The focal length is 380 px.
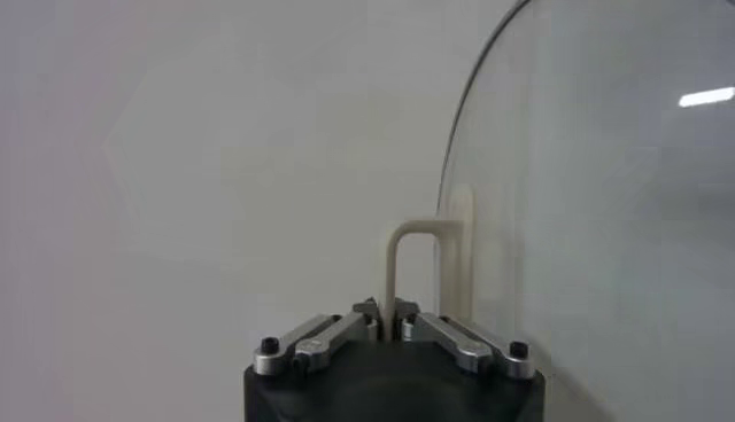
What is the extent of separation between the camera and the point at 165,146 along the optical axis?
1.984 feet

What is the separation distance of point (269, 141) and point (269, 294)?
247 mm

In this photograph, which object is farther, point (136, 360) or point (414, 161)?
point (136, 360)

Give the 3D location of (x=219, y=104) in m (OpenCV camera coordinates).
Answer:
(-0.235, -0.170, 0.593)

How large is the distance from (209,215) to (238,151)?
113 mm

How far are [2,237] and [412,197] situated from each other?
0.694 metres

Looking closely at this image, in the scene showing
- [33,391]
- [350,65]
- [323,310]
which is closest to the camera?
[350,65]

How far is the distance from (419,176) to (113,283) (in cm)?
54.5

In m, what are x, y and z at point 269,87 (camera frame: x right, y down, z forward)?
(-0.155, -0.194, 0.585)

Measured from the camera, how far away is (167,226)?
0.619 meters

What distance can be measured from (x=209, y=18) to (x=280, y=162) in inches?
9.63

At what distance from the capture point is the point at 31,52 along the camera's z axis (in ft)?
1.967

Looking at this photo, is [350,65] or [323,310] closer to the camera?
[350,65]

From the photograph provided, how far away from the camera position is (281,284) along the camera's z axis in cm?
61.6

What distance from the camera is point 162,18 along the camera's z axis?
58.2 cm

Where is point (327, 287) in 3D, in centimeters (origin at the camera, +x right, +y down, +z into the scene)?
(-6.7, 12.1, 61.2)

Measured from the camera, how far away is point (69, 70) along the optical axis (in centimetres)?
59.5

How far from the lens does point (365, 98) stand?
0.580m

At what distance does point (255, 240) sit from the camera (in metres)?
0.612

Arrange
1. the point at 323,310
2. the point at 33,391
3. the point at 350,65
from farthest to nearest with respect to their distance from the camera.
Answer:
1. the point at 33,391
2. the point at 323,310
3. the point at 350,65

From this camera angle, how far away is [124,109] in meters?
0.601

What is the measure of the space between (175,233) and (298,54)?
0.350m
